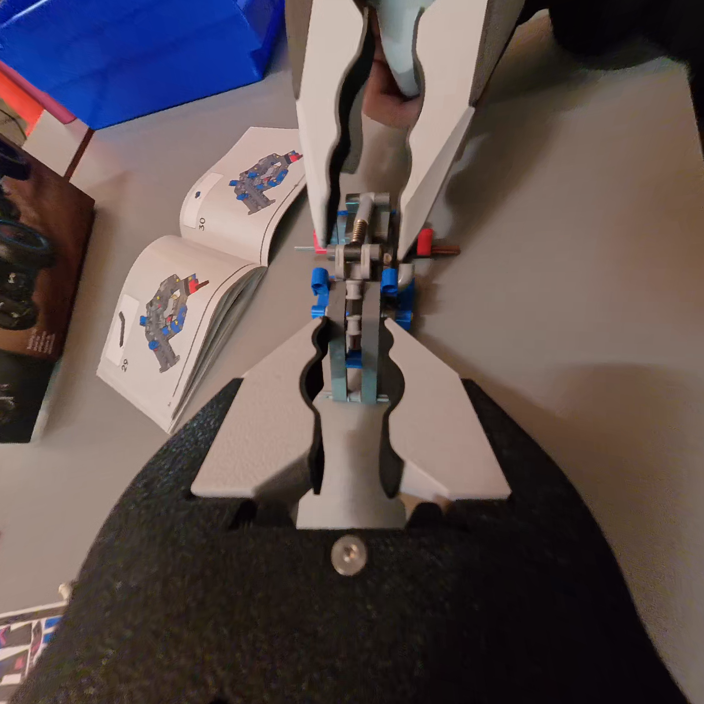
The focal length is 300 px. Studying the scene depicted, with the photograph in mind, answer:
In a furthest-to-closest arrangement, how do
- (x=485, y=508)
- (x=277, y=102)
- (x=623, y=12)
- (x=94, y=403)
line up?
(x=277, y=102)
(x=94, y=403)
(x=623, y=12)
(x=485, y=508)

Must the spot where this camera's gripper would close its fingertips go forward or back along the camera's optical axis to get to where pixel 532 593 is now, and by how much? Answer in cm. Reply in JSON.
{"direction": "back", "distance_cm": 10.7}

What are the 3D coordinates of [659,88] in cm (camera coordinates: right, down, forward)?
(17.8, -15.2, 17.1)

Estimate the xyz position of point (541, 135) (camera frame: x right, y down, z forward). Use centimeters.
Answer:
(11.9, -13.6, 18.6)

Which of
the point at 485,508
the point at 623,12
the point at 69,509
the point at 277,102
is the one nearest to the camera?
the point at 485,508

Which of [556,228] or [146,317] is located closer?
[556,228]

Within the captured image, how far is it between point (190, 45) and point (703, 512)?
1.584ft

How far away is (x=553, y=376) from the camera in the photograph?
14.4 centimetres

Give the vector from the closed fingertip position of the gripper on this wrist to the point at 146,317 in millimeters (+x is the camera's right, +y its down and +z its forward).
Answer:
(-156, -12, 71)

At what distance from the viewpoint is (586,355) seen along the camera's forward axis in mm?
142

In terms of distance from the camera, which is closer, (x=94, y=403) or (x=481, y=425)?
(x=481, y=425)

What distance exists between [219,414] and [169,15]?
376 mm

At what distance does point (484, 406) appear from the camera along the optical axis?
0.085 meters

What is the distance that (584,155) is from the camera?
0.173 metres

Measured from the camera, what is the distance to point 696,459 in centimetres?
11.9

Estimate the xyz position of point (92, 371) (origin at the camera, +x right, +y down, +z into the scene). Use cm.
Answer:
(-21.7, 1.7, 24.7)

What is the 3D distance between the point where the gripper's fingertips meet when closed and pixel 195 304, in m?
0.122

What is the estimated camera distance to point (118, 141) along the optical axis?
1.180 ft

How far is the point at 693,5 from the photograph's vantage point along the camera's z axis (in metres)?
0.150

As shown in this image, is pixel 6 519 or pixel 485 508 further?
pixel 6 519

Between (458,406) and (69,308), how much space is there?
359 mm

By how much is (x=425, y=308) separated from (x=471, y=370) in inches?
1.75

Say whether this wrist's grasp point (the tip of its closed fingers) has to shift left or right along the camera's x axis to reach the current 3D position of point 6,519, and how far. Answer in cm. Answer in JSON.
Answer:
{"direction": "left", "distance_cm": 26.5}

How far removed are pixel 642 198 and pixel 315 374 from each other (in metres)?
0.196

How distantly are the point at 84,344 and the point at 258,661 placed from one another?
0.318m

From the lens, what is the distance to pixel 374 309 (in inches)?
5.25

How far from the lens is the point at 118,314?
23.8cm
